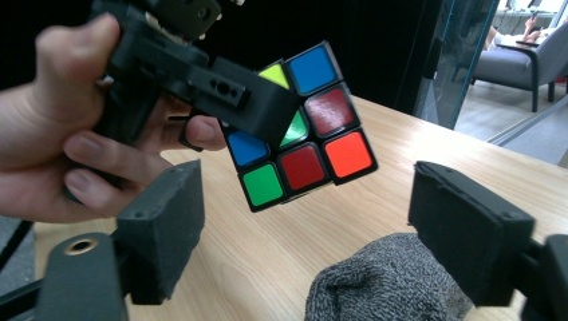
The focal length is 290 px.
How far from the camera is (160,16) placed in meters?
0.162

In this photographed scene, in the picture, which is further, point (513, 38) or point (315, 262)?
point (513, 38)

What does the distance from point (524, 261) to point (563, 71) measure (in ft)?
12.109

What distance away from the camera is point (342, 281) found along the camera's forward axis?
163mm

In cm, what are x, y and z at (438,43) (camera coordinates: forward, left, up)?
(131.3, -70.6, 53.1)

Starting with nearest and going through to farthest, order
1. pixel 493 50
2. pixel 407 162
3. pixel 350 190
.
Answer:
pixel 350 190 < pixel 407 162 < pixel 493 50

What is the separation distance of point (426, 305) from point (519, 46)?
11.352ft

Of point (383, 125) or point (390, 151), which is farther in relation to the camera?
point (383, 125)

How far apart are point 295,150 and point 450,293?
124 mm

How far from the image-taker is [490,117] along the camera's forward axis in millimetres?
2419

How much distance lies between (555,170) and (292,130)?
0.471 m

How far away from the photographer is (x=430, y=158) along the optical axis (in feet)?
1.388

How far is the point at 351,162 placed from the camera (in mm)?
115

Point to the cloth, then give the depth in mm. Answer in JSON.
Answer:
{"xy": [382, 281], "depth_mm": 153}

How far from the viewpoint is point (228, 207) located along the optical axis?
0.314 m

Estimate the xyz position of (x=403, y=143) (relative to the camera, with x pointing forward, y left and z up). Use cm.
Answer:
(46.4, -19.3, 2.6)

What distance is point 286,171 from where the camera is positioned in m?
0.120

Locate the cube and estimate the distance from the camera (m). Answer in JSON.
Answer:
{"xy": [302, 139], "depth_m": 0.119}

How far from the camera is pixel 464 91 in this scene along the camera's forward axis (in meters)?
1.794
